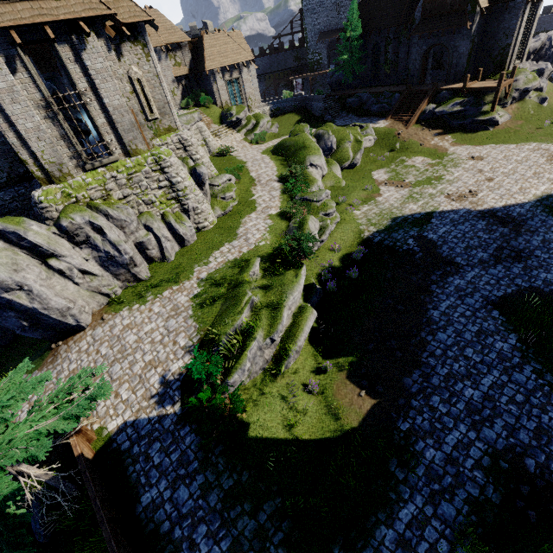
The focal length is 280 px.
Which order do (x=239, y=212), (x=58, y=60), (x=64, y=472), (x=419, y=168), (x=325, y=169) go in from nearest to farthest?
(x=64, y=472), (x=58, y=60), (x=239, y=212), (x=325, y=169), (x=419, y=168)

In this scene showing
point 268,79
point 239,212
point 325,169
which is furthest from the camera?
point 268,79

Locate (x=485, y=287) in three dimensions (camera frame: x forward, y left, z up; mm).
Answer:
(13648, -10300, -533)

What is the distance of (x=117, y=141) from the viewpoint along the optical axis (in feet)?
48.2

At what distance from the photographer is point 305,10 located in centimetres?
4872

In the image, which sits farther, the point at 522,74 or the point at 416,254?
the point at 522,74

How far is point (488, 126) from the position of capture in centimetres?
2753

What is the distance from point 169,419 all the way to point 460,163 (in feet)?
93.3

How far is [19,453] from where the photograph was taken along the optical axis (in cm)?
620

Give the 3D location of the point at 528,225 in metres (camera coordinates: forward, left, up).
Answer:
(16.44, -14.97, 3.00)

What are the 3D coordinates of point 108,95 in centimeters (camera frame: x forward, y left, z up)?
(1356, 824, 888)

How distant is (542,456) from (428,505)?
12.7 feet

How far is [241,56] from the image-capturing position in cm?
3416

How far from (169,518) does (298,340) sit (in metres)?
7.12

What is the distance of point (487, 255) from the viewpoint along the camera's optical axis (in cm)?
1530

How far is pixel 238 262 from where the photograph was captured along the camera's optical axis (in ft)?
49.2

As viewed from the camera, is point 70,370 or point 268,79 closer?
point 70,370

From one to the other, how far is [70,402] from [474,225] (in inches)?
866

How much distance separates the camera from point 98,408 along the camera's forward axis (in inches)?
420

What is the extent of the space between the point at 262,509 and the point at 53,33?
19.8m

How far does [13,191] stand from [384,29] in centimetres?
4379

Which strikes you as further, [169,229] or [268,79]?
[268,79]

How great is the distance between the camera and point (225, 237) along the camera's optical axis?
1722 centimetres
